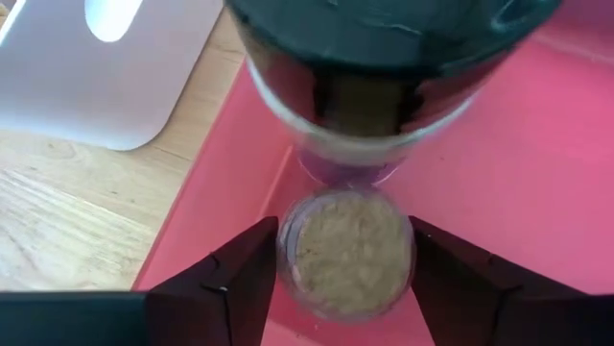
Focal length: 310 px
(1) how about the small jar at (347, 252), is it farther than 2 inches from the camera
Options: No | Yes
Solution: Yes
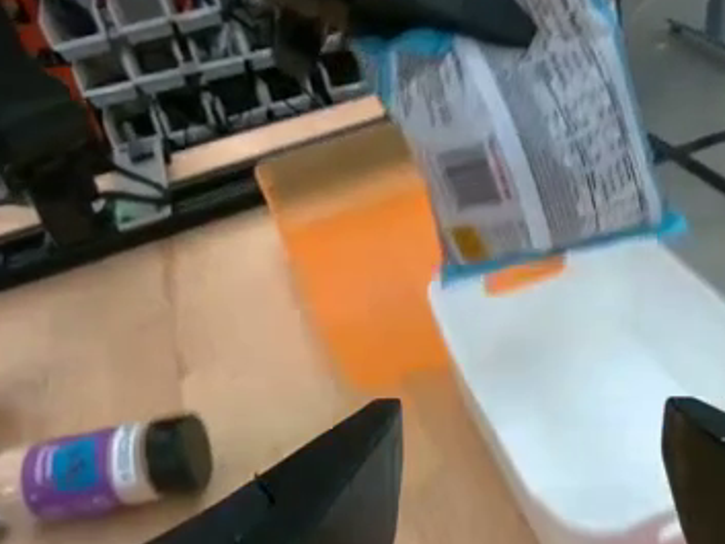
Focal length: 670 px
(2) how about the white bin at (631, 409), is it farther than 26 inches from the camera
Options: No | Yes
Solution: No
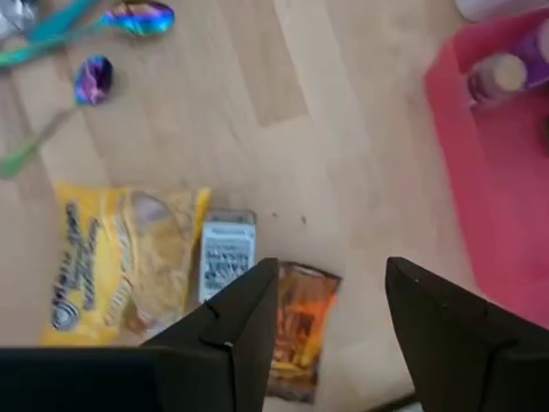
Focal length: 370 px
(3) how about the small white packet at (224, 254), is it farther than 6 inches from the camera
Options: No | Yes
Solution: Yes
